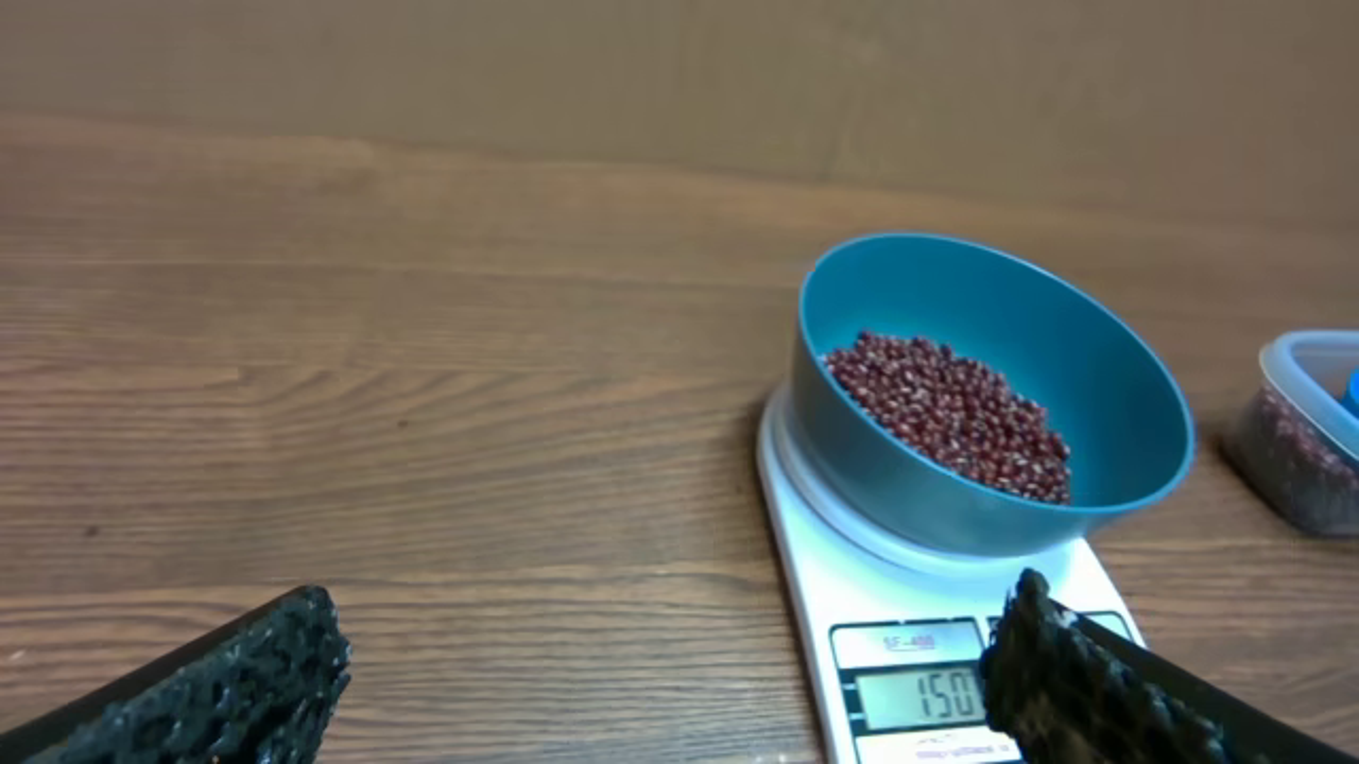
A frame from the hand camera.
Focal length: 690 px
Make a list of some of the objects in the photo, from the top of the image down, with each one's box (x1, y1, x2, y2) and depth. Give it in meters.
blue plastic bowl: [792, 233, 1195, 556]; 0.310 m
clear plastic container: [1223, 331, 1359, 537]; 0.381 m
red bean: [822, 331, 1070, 503]; 0.340 m
white digital kitchen scale: [756, 386, 1142, 764]; 0.281 m

